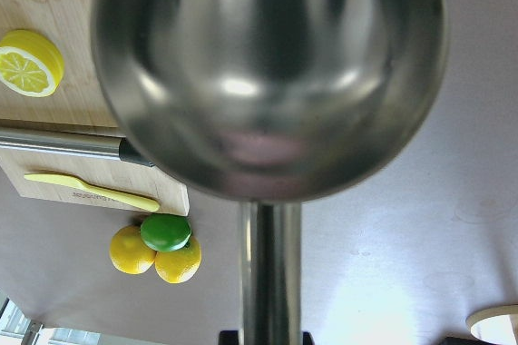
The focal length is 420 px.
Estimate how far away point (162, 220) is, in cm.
55.5
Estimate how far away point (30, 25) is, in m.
0.361
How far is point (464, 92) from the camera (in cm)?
36.2
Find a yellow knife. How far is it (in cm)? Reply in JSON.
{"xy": [140, 202], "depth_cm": 53.3}
